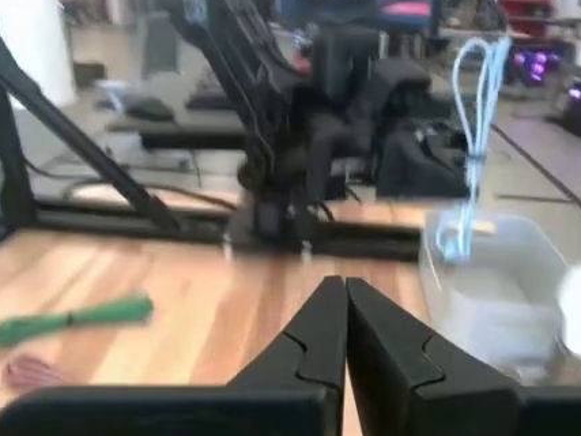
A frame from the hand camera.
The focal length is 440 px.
Compute the depth of pixel (55, 75) in camera coordinates.
It's 371.9 cm away.
Compute the depth of pixel (321, 14) in camera coordinates.
It's 98.1 cm away.
Compute the depth of pixel (363, 105) in camera coordinates.
It's 42.6 cm away.
